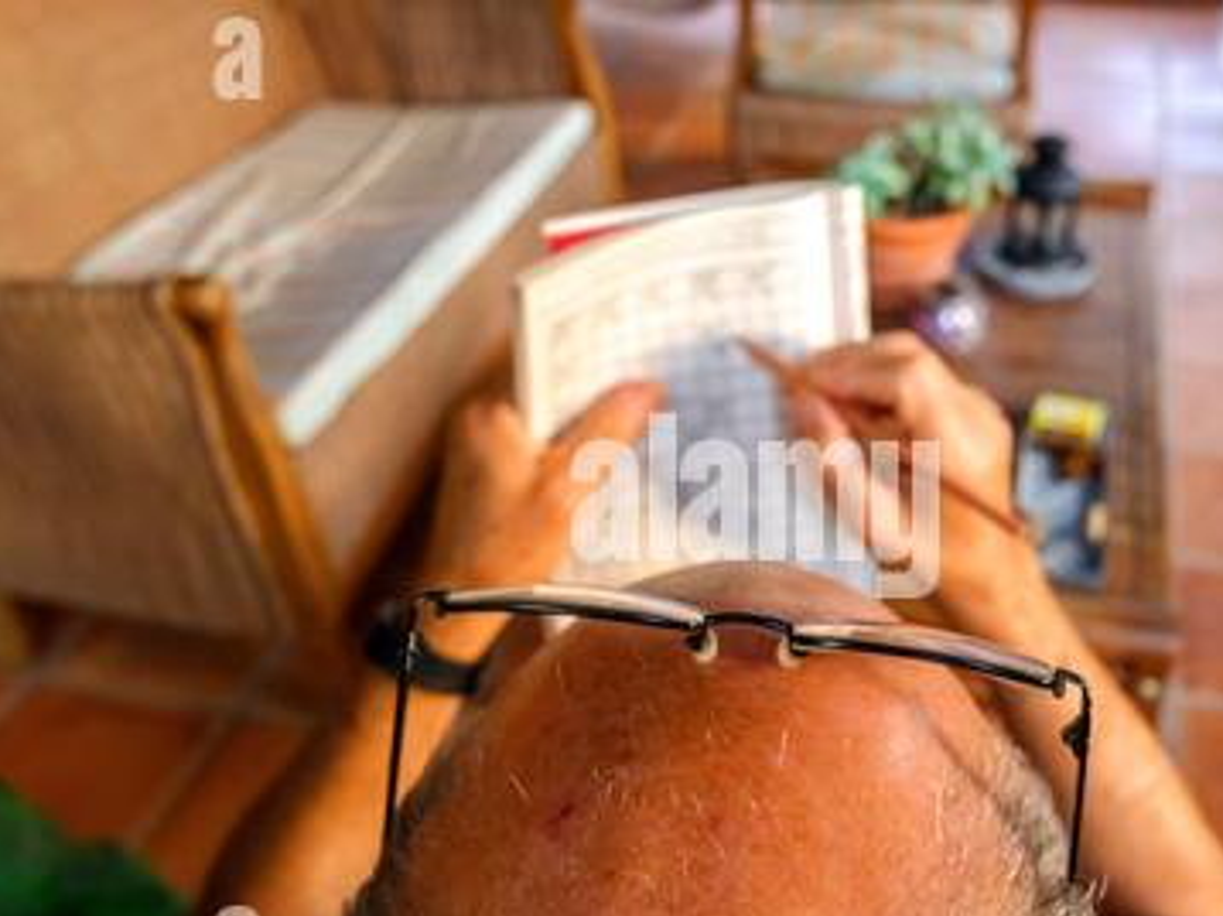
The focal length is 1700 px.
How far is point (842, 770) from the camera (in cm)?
32.1
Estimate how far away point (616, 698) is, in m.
0.325
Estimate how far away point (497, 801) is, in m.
0.323
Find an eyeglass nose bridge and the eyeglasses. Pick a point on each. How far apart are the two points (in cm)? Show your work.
Eyeglass nose bridge: at (746, 620), depth ~ 33.5 cm
Eyeglasses: at (705, 647), depth ~ 32.9 cm
Gap across the image ~ 0.9 cm
Depth gap = 33.5 - 32.9 = 0.6 cm
Distance = sqrt(gap across the image**2 + depth gap**2) = sqrt(0.9**2 + 0.6**2) = 1.1 cm
